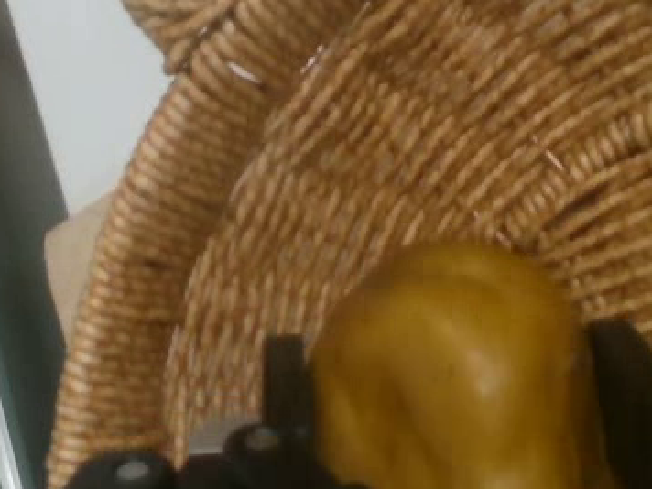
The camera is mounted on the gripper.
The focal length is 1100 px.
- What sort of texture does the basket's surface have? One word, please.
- Woven
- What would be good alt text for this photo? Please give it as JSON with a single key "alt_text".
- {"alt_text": "A blurry, rounded yellow-brown object between black gripper fingers over a woven brown basket"}
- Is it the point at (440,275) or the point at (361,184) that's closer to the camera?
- the point at (440,275)
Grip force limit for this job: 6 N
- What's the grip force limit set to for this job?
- 6 N
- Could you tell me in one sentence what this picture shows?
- A close-up view from a gripper shows a shiny, lumpy yellow-brown object between dark fingers, above a brown wicker basket.
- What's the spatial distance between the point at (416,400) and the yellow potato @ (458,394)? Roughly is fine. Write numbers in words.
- seven millimetres
